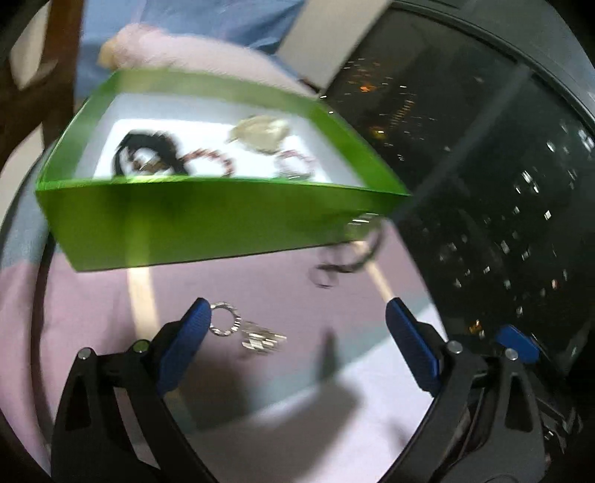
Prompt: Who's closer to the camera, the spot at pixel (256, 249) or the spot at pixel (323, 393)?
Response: I'd say the spot at pixel (323, 393).

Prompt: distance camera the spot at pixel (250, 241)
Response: Somewhere near 15.3 centimetres.

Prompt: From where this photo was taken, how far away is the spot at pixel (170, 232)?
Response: Depth: 10.9 centimetres.

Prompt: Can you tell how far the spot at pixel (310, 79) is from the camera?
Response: Close to 93.7 centimetres.

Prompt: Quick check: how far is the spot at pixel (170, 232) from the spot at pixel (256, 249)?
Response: Straight line: 6.9 centimetres.

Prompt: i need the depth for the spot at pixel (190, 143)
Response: Estimated at 22.2 centimetres.

